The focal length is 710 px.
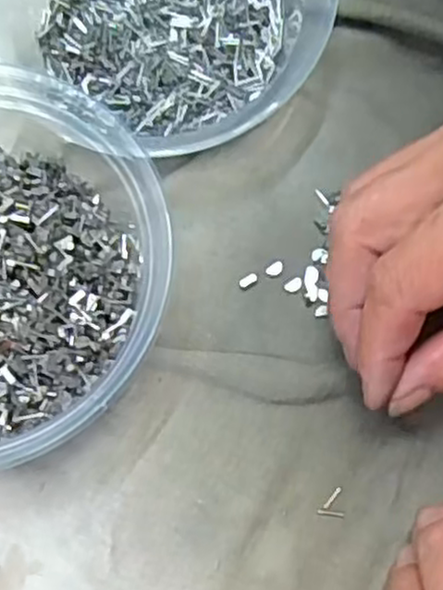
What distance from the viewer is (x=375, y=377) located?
0.221 m

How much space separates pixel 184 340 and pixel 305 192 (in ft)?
0.246

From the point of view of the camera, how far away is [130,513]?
23.6cm

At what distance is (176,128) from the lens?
0.279m

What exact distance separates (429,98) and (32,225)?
0.539ft

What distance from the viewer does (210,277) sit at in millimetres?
272

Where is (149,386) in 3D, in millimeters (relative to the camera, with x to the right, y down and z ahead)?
(-26, 33, 255)

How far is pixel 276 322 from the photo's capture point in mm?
266

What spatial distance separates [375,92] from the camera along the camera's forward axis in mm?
300

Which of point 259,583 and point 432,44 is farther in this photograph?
point 432,44

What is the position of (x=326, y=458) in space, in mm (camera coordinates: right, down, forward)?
(37, 57, 247)

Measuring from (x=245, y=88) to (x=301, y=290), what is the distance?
0.078 meters

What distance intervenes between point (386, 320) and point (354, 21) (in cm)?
14.3

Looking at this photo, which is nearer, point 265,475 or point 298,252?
point 265,475

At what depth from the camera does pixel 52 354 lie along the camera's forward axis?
0.222 metres

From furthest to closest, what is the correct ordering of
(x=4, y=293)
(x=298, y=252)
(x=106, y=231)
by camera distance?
1. (x=298, y=252)
2. (x=106, y=231)
3. (x=4, y=293)

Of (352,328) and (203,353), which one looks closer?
(352,328)

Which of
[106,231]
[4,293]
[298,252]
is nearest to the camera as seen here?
[4,293]

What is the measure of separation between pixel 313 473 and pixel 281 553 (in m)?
0.030

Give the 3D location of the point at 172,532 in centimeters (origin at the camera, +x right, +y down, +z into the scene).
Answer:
(-1.6, 8.1, 23.5)

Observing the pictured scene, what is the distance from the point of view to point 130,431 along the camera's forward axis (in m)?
0.248

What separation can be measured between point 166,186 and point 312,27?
81mm

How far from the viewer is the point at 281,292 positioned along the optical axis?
10.64 inches
